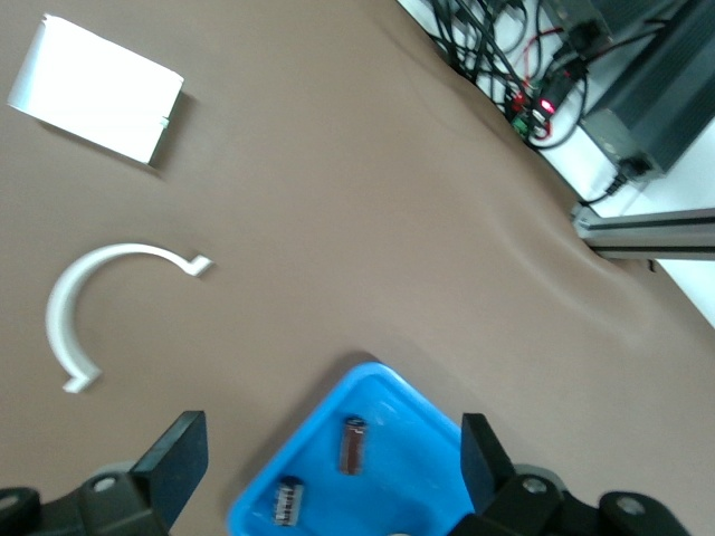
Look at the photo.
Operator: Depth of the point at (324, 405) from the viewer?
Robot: 19.4 inches, roughly.
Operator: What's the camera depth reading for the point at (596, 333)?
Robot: It's roughly 23.2 inches from the lens.
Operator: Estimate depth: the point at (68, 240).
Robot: The point at (68, 240) sits about 18.3 inches away.
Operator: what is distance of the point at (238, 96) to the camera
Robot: 19.3 inches.
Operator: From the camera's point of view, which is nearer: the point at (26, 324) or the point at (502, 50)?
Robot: The nearer one is the point at (26, 324).
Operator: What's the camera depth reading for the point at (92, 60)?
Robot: That's 16.8 inches.
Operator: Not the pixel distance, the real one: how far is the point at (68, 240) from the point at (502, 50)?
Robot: approx 22.1 inches
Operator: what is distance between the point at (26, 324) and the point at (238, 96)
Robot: My estimate is 13.4 inches.
